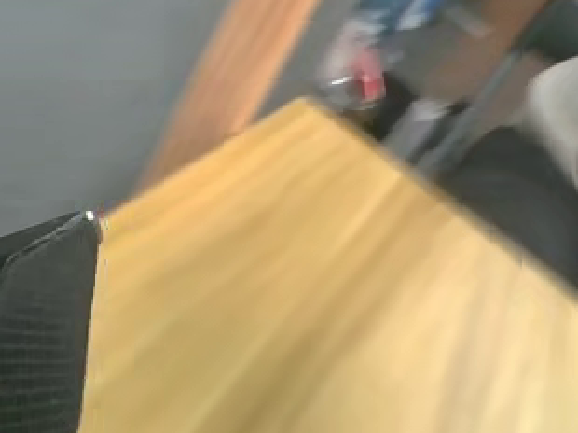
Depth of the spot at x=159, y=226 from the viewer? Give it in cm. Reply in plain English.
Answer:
The spot at x=159, y=226 lies at roughly 34.3 centimetres from the camera.
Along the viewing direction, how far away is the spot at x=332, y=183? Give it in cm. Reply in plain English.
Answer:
The spot at x=332, y=183 appears at a camera distance of 45.5 centimetres.
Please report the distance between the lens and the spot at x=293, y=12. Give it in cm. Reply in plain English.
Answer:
In camera coordinates, the spot at x=293, y=12 has a depth of 41.3 centimetres.
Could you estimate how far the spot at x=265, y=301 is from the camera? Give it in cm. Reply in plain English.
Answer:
Along the camera's viewing axis, the spot at x=265, y=301 is 34.2 centimetres out.
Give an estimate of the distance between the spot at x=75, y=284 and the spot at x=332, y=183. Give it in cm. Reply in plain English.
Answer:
The Euclidean distance from the spot at x=75, y=284 to the spot at x=332, y=183 measures 36.1 centimetres.
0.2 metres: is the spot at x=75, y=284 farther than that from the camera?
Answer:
nope
